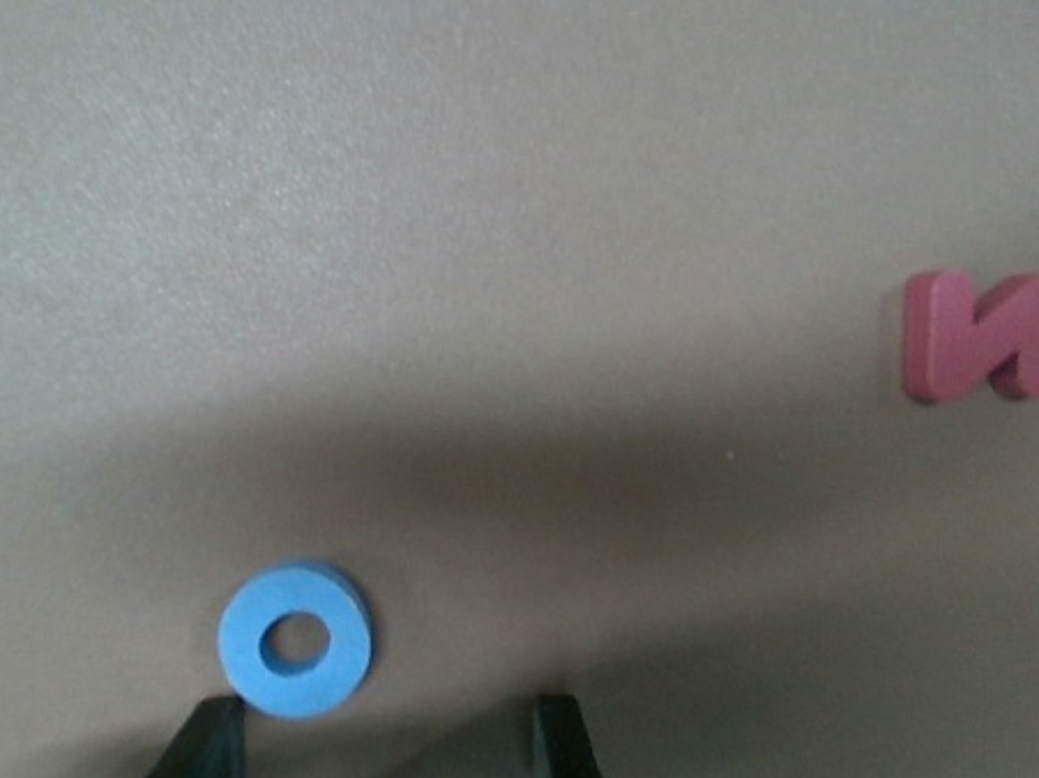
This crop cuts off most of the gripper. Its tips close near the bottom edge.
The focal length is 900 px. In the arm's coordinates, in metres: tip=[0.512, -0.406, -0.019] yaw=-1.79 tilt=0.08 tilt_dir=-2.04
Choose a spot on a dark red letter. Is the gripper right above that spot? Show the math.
Dark red letter: pixel (980, 334)
Spot straight below the gripper: (386, 740)
Error right in the image: about 0.105 m
Error up in the image: about 0.073 m
Image right, in the arm's axes = (cos(yaw), sin(yaw)) = (cos(-1.79), sin(-1.79)) = (-0.217, -0.976)
Image up, in the arm's axes = (-sin(yaw), cos(yaw)) = (0.976, -0.217)
Move = error right * image right + error up * image up = 0.105 * (-0.217, -0.976) + 0.073 * (0.976, -0.217) = (0.048, -0.118) m
Goal = tip + move = (0.512, -0.406) + (0.048, -0.118) = (0.560, -0.524) m
Distance to move = sqrt(0.048^2 + (-0.118)^2) = 0.127 m
Lined up (within 0.02 m)? 0.127 >= 0.02, so no
